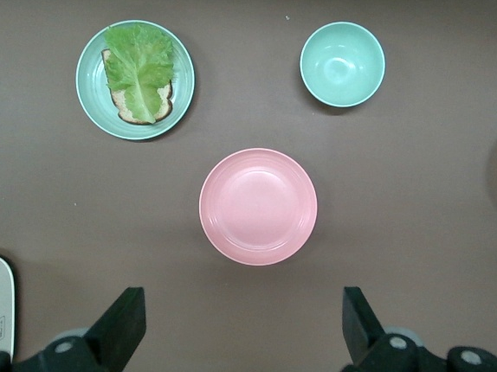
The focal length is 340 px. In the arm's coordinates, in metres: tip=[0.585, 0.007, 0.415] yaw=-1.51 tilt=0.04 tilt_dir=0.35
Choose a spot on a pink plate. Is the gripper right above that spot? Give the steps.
Pink plate: at (258, 206)
Spot straight below the gripper: (263, 191)
Error right in the picture ≈ -0.009 m
Error up in the picture ≈ -0.026 m
Picture right, in the arm's axes = (cos(yaw), sin(yaw)) = (cos(-1.51), sin(-1.51)) = (0.061, -0.998)
Picture up, in the arm's axes = (-sin(yaw), cos(yaw)) = (0.998, 0.061)
Move = error right · picture right + error up · picture up = -0.009 · (0.061, -0.998) + (-0.026) · (0.998, 0.061) = (-0.026, 0.007) m
Target = tip + move = (0.585, 0.007) + (-0.026, 0.007) = (0.559, 0.014) m
Length of the move = √((-0.026)² + 0.007²) = 0.027 m
Lined up (within 0.02 m)? 0.027 ≥ 0.02, so no
